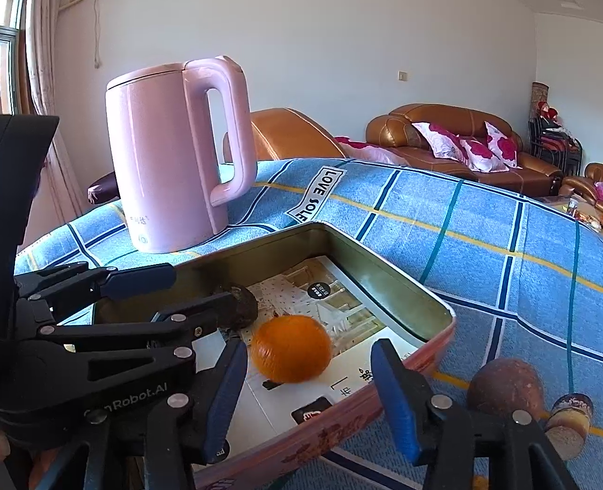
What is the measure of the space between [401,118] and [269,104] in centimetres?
107.0

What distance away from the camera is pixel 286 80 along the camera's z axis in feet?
6.48

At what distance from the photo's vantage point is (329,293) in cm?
22.9

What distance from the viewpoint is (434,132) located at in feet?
6.26

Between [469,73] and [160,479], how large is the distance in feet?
11.41

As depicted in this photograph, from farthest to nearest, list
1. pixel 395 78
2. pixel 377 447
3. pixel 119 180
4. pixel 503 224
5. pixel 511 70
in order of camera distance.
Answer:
1. pixel 511 70
2. pixel 395 78
3. pixel 119 180
4. pixel 503 224
5. pixel 377 447

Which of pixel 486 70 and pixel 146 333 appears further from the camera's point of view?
pixel 486 70

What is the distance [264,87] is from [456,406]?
2288 millimetres

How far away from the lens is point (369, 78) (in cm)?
212.8

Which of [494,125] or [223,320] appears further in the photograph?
[494,125]

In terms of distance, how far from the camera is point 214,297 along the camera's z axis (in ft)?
0.49

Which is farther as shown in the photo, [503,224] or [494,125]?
[494,125]

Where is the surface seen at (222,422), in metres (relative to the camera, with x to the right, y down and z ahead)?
(-0.025, 0.053, 0.073)

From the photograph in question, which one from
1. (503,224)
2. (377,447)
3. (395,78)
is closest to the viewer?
(377,447)

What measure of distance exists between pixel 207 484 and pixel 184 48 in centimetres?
232.7

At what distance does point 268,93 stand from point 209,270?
7.005 ft

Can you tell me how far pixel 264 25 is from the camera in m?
1.70

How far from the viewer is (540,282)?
19.8 cm

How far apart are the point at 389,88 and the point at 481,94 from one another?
1.28m

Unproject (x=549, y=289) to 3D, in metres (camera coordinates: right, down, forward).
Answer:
(0.230, 0.035, 0.190)

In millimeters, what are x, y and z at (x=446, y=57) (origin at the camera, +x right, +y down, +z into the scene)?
(1418, -1920, 2172)

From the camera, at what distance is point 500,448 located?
4.9 centimetres

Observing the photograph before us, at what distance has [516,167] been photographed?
215.1 cm
